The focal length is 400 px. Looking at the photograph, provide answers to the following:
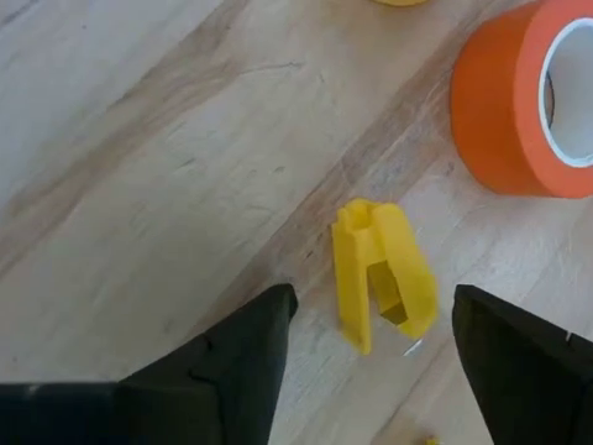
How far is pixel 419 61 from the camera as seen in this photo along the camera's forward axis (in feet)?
0.376

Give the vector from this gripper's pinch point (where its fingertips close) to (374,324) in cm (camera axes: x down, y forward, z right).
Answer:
(1.0, 1.1, 0.5)

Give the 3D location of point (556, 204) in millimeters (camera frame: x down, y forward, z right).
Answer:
(-7, 143, 98)

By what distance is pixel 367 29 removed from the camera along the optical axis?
0.108 meters

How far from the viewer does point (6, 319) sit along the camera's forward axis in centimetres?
8.7

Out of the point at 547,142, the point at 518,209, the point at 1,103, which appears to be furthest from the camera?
the point at 518,209

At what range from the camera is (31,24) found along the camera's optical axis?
0.272ft

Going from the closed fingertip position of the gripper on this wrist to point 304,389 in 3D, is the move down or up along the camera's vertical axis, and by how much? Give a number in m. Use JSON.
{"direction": "down", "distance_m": 0.027}

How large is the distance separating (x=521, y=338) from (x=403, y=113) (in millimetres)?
71

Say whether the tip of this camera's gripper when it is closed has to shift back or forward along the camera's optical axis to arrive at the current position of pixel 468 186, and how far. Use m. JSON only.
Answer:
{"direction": "forward", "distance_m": 0.018}

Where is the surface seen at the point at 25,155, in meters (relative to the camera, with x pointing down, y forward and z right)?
(-0.014, 0.085, -0.054)

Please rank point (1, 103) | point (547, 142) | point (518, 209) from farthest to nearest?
point (518, 209) → point (547, 142) → point (1, 103)

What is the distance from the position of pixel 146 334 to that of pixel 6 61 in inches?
2.48

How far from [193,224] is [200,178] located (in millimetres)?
11

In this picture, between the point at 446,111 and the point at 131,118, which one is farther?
the point at 446,111

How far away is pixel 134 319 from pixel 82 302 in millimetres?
11

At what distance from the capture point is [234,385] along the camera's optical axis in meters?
0.067

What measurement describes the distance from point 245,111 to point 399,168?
4.7 centimetres

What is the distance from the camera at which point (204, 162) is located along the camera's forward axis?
97 mm

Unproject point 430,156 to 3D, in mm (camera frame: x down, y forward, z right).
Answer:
(-20, 120, 41)

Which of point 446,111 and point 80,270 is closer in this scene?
point 80,270

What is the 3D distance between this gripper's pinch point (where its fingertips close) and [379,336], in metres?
0.020

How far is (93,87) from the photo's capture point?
0.088 meters

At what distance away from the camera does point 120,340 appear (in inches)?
3.73

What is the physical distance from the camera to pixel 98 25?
0.285 feet

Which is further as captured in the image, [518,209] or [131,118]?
[518,209]

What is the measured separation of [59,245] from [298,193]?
5.5cm
